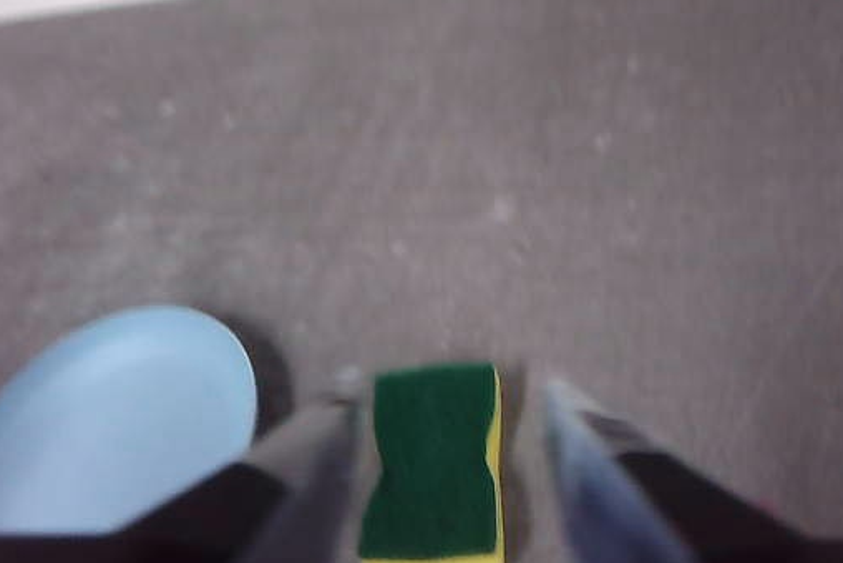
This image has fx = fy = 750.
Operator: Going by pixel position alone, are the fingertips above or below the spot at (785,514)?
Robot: In the frame, the fingertips are above the spot at (785,514).
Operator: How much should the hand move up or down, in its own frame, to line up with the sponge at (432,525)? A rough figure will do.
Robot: Go 7 inches down.
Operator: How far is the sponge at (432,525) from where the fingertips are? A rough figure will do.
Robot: I estimate 10 inches.
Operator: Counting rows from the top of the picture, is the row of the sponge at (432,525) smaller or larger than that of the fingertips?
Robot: The row number is larger for the sponge at (432,525).
